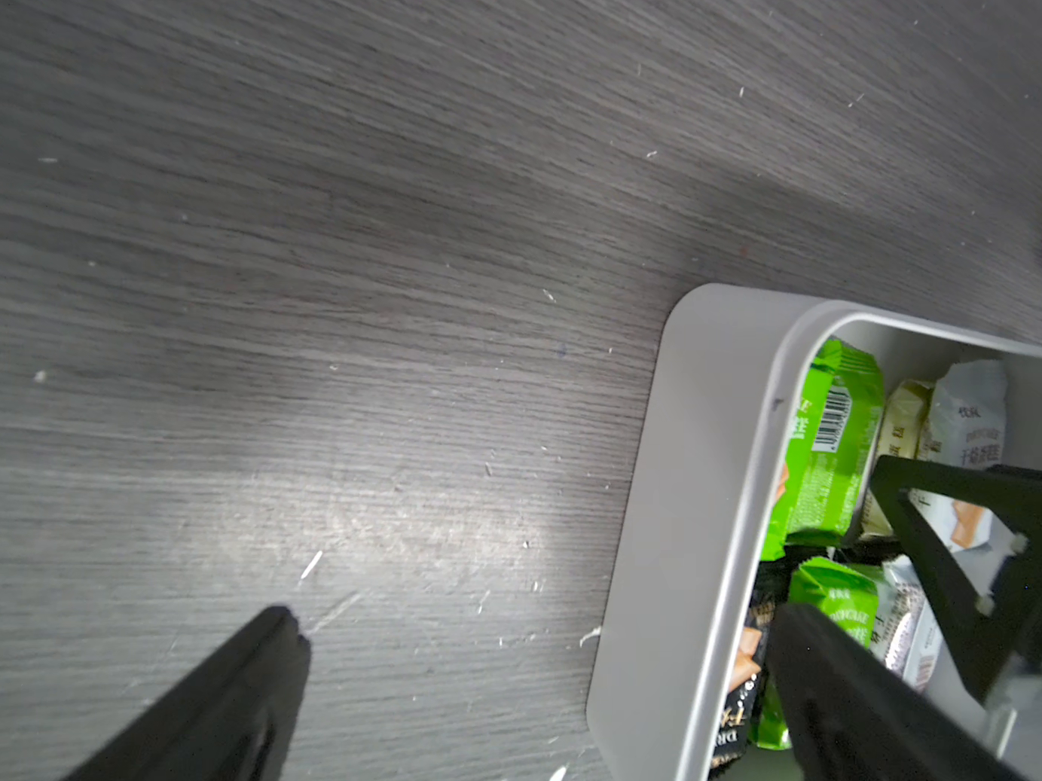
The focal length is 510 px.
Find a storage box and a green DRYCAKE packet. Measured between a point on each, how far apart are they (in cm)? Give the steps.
Storage box: pixel (744, 337), depth ≈ 15.2 cm
Green DRYCAKE packet: pixel (844, 437), depth ≈ 20.2 cm
Difference in the image plane ≈ 7.2 cm
Depth difference = 20.2 − 15.2 = 5.0 cm
Distance = √(difference in the image plane² + depth difference²) = √(7.2² + 5.0²) = 8.8 cm
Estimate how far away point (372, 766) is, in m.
0.172
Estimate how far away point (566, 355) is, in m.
0.171
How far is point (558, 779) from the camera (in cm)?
20.5
